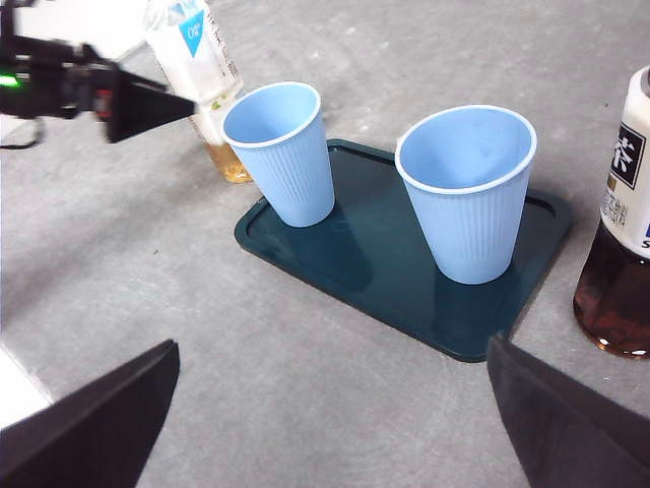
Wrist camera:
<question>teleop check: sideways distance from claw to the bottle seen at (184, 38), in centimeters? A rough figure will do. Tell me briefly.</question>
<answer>13cm to the left, roughly.</answer>
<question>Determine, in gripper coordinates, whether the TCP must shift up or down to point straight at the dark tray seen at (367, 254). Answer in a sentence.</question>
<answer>The gripper should go down.</answer>
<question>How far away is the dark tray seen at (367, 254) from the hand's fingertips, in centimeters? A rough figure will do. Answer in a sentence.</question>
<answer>The gap is 27cm.</answer>
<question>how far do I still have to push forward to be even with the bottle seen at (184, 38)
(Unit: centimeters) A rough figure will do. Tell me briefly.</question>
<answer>Around 32cm forward.</answer>
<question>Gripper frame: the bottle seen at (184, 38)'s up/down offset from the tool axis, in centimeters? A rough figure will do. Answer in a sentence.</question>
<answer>Jog 9cm up.</answer>
